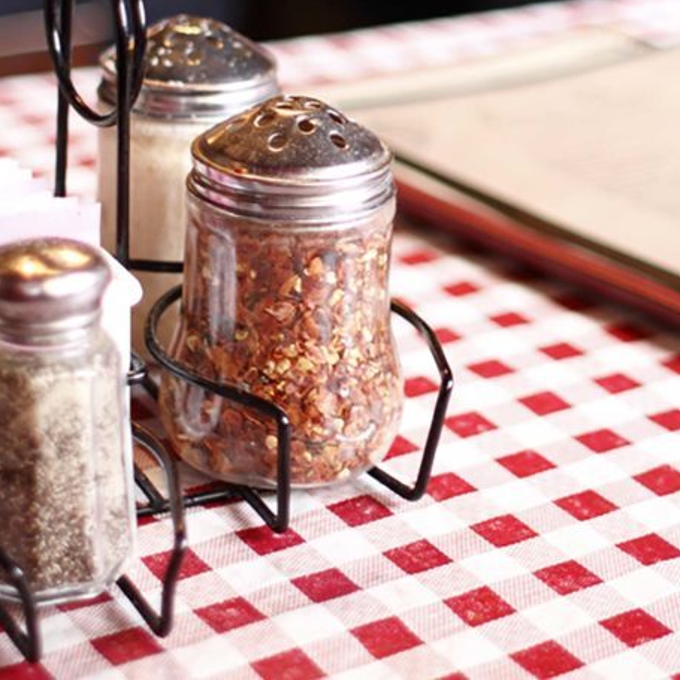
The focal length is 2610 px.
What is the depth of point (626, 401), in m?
1.023
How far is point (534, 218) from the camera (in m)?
1.129
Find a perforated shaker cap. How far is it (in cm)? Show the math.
Location: (292, 163)
Edges: (195, 159), (390, 169)
Apparent size = √((390 - 195)² + (169 - 159)²) = 195 px
Physical size ≈ 6.6 cm
Depth = focal length · physical size / apparent size = 2610 · 6.6 / 195 = 88.3 cm
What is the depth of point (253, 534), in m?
0.907
